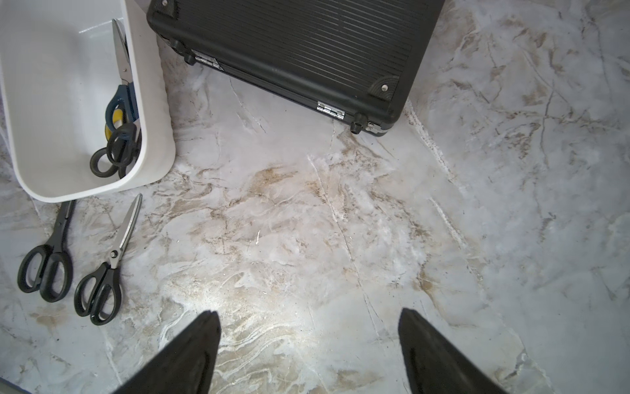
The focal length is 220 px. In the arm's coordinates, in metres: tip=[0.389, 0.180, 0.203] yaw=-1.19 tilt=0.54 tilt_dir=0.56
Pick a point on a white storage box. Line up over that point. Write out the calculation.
White storage box: pixel (60, 78)
Where the gripper would land: (327, 249)
Gap right in the picture ≈ -0.352 m
Gap up in the picture ≈ 0.205 m
Picture right, in the arm's axes = (cos(yaw), sin(yaw)) = (cos(-1.19), sin(-1.19)) = (0.372, -0.928)
Picture up, in the arm's axes = (-sin(yaw), cos(yaw)) = (0.928, 0.372)
Move = gap right · picture right + gap up · picture up = -0.352 · (0.372, -0.928) + 0.205 · (0.928, 0.372) = (0.059, 0.403) m
Target = tip + move = (0.389, 0.180) + (0.059, 0.403) = (0.448, 0.583) m
Distance to move = √(0.059² + 0.403²) = 0.407 m
Already lined up (within 0.02 m)? 0.407 ≥ 0.02, so no
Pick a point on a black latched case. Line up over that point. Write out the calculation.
Black latched case: pixel (335, 55)
Where the gripper would land: (327, 249)
Gap right in the picture ≈ 0.011 m
Gap up in the picture ≈ 0.192 m
Picture right, in the arm's axes = (cos(yaw), sin(yaw)) = (cos(-1.19), sin(-1.19)) = (0.372, -0.928)
Picture up, in the arm's axes = (-sin(yaw), cos(yaw)) = (0.928, 0.372)
Move = gap right · picture right + gap up · picture up = 0.011 · (0.372, -0.928) + 0.192 · (0.928, 0.372) = (0.182, 0.061) m
Target = tip + move = (0.389, 0.180) + (0.182, 0.061) = (0.571, 0.241) m
Distance to move = √(0.182² + 0.061²) = 0.192 m
Already lined up (within 0.02 m)? 0.192 ≥ 0.02, so no
